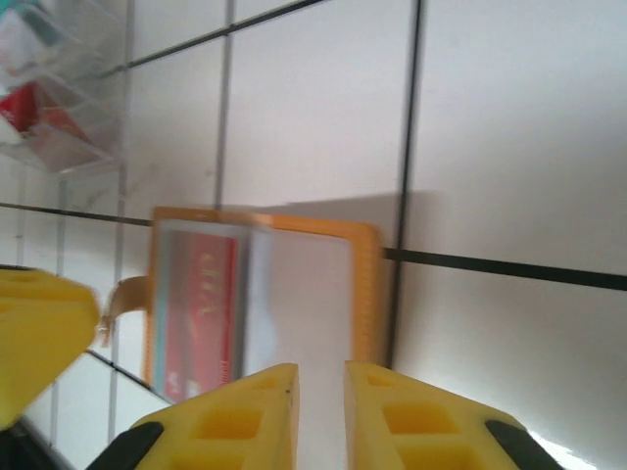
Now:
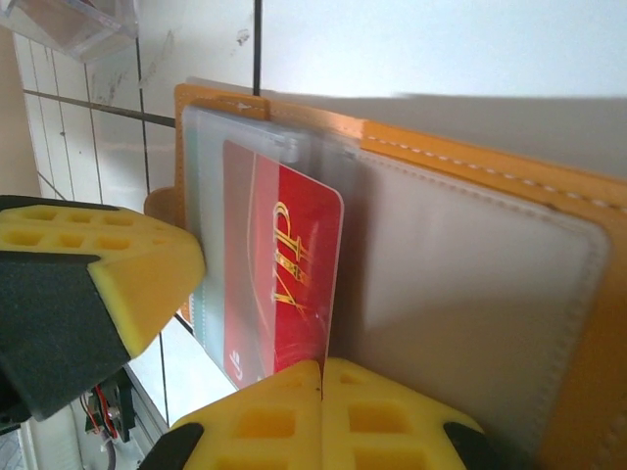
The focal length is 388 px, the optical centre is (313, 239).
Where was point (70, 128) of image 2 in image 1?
[31, 232]
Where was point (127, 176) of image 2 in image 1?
[95, 267]
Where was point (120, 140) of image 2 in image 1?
[91, 239]
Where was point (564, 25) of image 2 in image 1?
[360, 178]
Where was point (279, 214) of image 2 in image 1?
moved
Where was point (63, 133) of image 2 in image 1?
[18, 236]
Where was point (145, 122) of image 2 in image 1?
[121, 224]
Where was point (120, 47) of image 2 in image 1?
[105, 171]
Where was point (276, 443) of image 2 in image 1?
on the gripper
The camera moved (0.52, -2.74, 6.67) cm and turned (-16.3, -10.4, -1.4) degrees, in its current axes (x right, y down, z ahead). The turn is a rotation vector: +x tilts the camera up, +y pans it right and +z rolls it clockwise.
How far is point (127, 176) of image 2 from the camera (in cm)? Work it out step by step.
Same point in image 1: (95, 267)
Lens distortion: small
Without the rotation = (95, 267) rotated by (16.3, 10.4, 1.4) degrees = (177, 153)
Disparity in x = 177 - 127 = 50 px
Pixels from centre = 177 - 313 = -136 px
Depth = (focal length * move right - pixels from centre * move ahead) / disparity = (388 * 0.52 - (-136) * 6.67) / 50 = (201.76 - (-907.12)) / 50 = 1108.88 / 50 = 22.2 cm
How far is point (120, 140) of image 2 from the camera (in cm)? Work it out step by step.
Same point in image 1: (91, 239)
Lens distortion: small
Without the rotation = (91, 239) rotated by (16.3, 10.4, 1.4) degrees = (171, 126)
Disparity in x = 171 - 120 = 51 px
Pixels from centre = 171 - 313 = -142 px
Depth = (focal length * move right - pixels from centre * move ahead) / disparity = (388 * 0.52 - (-142) * 6.67) / 51 = (201.76 - (-947.14)) / 51 = 1148.9 / 51 = 22.5 cm
